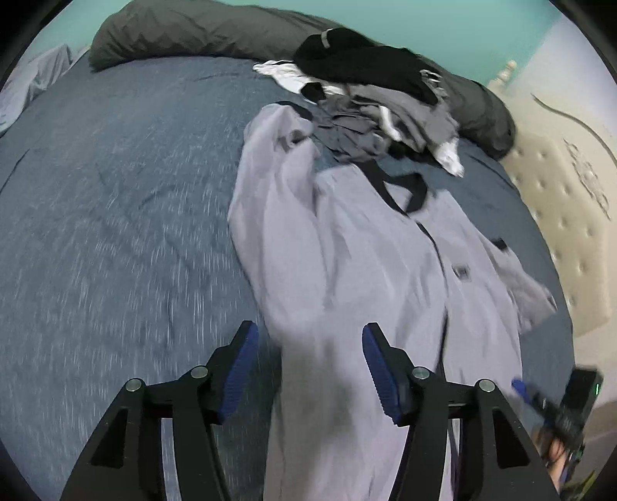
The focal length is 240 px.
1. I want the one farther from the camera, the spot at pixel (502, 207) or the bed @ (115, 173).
The spot at pixel (502, 207)
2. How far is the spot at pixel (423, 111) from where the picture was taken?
About 40.6 centimetres
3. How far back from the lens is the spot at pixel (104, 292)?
About 16.6 centimetres
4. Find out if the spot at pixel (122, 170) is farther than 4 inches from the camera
Yes
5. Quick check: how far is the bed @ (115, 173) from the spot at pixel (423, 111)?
About 58.5 centimetres
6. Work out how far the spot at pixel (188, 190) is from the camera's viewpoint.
About 24.6 centimetres
